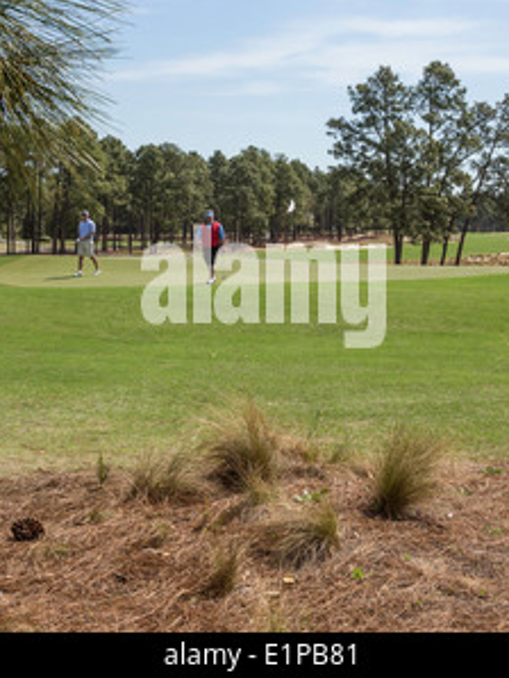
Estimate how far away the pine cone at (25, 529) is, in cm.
422.3
